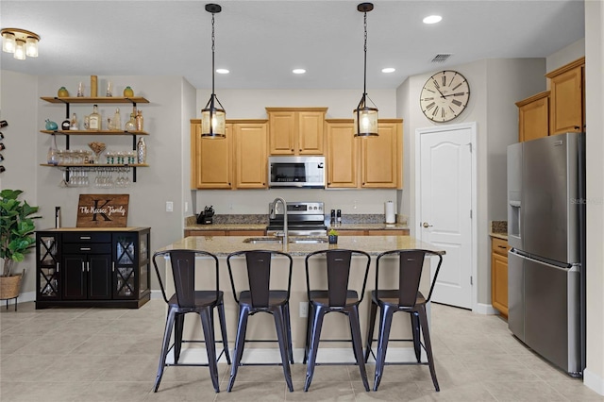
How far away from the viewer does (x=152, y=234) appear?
5141mm

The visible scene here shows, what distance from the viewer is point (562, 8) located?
3.31 metres

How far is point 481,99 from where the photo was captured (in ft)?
14.9

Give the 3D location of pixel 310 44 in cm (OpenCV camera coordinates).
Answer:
(8, -156, 411)

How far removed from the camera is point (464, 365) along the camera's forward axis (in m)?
3.12

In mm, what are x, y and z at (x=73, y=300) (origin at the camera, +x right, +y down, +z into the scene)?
(-2579, 1122, 4645)

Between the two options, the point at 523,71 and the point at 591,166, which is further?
the point at 523,71

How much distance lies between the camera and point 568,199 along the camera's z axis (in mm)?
2873

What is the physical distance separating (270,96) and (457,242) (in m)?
3.18

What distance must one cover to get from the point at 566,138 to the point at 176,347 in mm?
3190

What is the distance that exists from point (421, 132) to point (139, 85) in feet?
11.7

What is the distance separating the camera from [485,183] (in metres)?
4.51

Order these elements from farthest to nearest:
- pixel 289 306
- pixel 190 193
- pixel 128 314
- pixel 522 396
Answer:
pixel 190 193, pixel 128 314, pixel 289 306, pixel 522 396

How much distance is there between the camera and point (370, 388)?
107 inches

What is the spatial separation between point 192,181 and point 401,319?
3.44 metres

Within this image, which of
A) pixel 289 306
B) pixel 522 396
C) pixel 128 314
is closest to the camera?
pixel 522 396

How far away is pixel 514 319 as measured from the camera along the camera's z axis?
3629mm

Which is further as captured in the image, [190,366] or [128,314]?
[128,314]

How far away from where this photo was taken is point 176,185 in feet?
16.9

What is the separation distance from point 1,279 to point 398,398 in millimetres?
4466

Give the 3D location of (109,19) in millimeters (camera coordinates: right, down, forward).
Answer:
(-1638, -1550, 3516)

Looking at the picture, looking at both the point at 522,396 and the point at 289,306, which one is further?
the point at 289,306

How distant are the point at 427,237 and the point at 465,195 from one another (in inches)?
27.3
